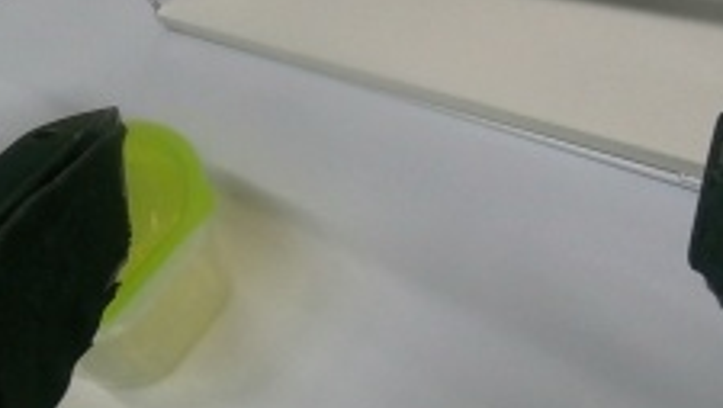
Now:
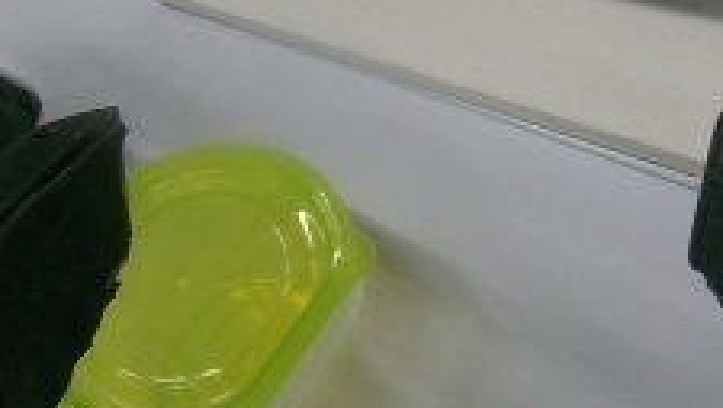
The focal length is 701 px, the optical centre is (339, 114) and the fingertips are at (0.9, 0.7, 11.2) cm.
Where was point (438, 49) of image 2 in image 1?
[432, 61]
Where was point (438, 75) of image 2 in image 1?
[432, 86]
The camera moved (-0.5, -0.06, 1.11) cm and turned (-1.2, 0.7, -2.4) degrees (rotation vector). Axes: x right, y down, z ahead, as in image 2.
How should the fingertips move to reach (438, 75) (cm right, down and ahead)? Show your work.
In image 1: (432, 86)
Lens distortion: small, but the point shifts too little to triangulate reliably
Depth by eye ≈ 31.6 cm
Right of the camera = (x - centre x) * depth / focal length = (438 - 339) * 31.6 / 701 = 4.5 cm
Down from the camera = (y - centre y) * depth / focal length = (75 - 114) * 31.6 / 701 = -1.8 cm
From the fingertips = (right, down, depth) - fingertips = (4.5, -1.8, 31.6) - (0.9, 0.7, 11.2) = (3.6, -2.5, 20.4) cm
If I closed now, would that point be between the fingertips? no
